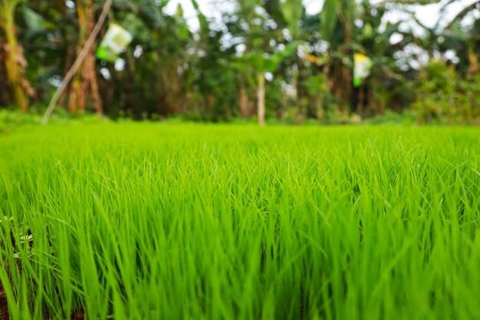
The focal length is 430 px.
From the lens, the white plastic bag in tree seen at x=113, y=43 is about 4.74 m away.
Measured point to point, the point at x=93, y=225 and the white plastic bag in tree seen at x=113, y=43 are 3.58 m apart.
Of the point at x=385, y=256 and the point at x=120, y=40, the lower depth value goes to the point at x=385, y=256.
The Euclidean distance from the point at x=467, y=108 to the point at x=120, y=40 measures 3.75 m.
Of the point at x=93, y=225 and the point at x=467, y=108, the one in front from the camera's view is the point at x=93, y=225.
